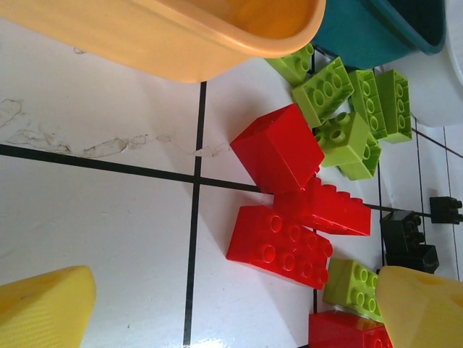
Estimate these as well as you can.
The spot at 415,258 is 2.5cm above the floor.
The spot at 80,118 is 0.0cm above the floor.
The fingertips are 5.5cm off the floor.
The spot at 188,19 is 6.6cm above the floor.
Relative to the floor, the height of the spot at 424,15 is 5.4cm.
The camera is 13.2cm above the floor.
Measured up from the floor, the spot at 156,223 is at 0.0cm.
